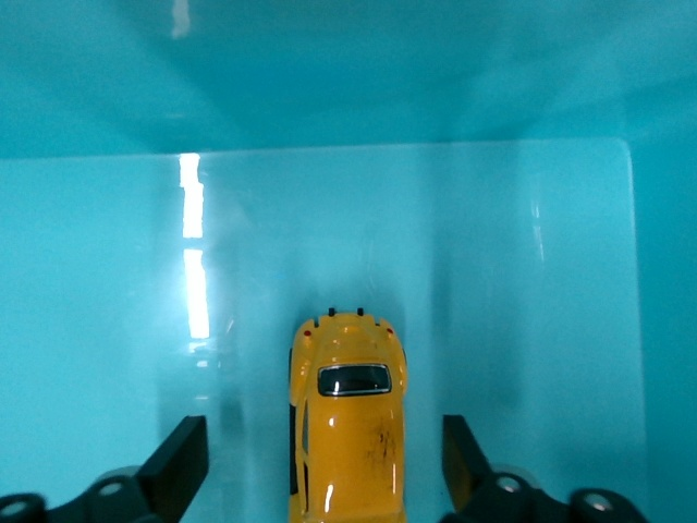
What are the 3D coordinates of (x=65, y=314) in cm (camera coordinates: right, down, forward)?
(-11.4, 1.9, 16.6)

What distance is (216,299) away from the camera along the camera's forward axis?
17.4 cm

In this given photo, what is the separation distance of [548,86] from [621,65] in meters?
0.020

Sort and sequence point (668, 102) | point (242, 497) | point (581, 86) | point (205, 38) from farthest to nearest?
point (242, 497), point (668, 102), point (581, 86), point (205, 38)

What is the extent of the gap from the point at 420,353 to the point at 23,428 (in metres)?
0.163

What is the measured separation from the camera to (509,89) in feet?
0.439

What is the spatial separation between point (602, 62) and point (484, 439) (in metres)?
0.156

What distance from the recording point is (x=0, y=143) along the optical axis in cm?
14.7

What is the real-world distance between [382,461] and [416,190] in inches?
4.33

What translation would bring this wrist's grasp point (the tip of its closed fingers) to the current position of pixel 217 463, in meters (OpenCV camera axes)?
(-0.046, 0.020, 0.011)

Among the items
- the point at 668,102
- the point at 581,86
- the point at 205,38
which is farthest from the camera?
the point at 668,102

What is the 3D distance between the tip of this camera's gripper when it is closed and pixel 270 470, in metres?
0.037

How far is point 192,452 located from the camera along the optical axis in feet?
0.451

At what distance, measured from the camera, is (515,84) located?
5.14 inches

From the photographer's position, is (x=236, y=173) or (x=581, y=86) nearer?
(x=581, y=86)

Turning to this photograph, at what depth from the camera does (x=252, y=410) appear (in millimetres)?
177

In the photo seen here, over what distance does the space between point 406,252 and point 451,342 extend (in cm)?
4.5

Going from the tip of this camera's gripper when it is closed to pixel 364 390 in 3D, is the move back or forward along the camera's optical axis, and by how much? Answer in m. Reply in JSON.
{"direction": "back", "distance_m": 0.025}

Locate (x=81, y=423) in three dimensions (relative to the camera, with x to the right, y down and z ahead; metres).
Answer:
(-0.109, 0.063, 0.168)

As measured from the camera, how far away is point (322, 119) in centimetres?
14.7

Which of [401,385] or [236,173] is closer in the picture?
[401,385]

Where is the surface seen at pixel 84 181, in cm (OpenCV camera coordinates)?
(-10.6, -3.4, 16.6)

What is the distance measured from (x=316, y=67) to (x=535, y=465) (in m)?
0.194

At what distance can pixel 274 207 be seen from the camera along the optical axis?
17.7 centimetres

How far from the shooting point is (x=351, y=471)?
13.7 cm

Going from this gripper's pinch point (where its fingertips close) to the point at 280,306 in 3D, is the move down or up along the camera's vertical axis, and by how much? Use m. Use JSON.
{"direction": "up", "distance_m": 0.045}

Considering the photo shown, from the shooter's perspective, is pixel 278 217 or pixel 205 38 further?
pixel 278 217
